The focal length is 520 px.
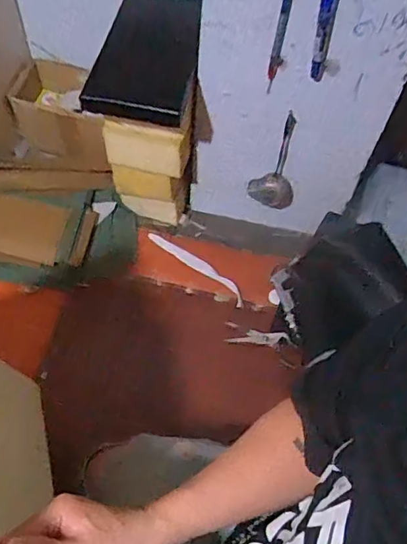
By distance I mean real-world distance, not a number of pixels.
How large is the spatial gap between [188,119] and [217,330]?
15.21 inches

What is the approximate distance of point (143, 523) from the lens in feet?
1.338

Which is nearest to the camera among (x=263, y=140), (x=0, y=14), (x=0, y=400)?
(x=0, y=400)

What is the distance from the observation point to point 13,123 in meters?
1.152

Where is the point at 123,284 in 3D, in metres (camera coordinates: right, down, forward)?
(-0.164, 0.031, 1.052)

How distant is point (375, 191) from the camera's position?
1.030m

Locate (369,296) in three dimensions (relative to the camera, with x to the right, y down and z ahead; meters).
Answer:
(0.308, 0.053, 1.000)

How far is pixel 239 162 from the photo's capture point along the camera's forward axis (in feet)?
3.395

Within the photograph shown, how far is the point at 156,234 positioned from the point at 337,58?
46.7cm

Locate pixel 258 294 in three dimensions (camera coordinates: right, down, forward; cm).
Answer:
(10.8, 5.2, 105.5)

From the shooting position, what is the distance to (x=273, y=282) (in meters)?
1.056

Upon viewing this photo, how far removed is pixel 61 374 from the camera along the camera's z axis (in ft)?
3.197

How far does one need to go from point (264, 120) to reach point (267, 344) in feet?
1.296

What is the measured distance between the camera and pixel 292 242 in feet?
3.614

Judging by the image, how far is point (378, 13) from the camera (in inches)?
29.48

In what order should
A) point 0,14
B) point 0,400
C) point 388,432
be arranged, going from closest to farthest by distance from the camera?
point 388,432
point 0,400
point 0,14

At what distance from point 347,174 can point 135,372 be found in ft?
1.759

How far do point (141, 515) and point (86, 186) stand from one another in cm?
82.7

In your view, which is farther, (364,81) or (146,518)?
(364,81)

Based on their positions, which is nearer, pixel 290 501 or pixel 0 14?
pixel 290 501

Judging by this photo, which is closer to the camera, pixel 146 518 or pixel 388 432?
pixel 388 432

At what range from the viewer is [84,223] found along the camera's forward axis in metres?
1.061

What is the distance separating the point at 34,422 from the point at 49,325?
36.3 centimetres
